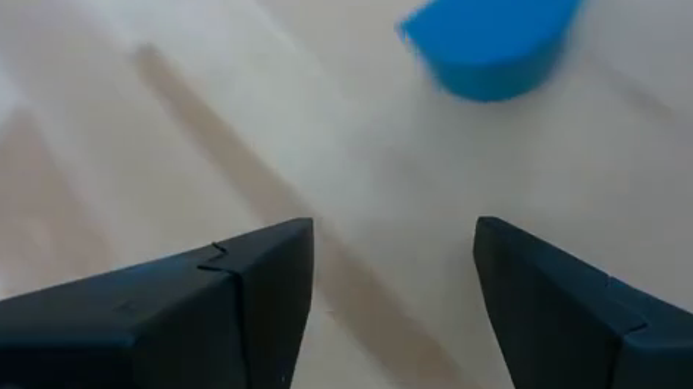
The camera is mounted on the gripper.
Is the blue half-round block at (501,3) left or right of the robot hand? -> right
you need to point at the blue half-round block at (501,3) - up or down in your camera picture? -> up
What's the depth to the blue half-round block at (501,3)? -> roughly 90 mm
